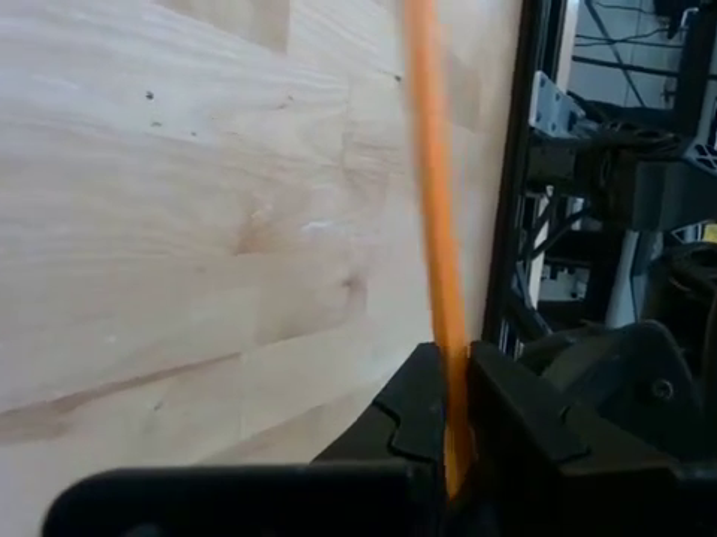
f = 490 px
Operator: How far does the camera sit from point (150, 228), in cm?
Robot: It's 19.1 centimeters away.
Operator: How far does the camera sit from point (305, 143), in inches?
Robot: 9.8 inches or so.
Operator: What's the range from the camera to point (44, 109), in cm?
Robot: The depth is 15.8 centimeters.
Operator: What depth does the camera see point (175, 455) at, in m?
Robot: Point (175, 455) sits about 0.216 meters away.
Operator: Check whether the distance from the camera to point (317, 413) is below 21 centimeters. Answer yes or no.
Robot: no
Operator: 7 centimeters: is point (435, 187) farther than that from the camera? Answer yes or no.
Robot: yes
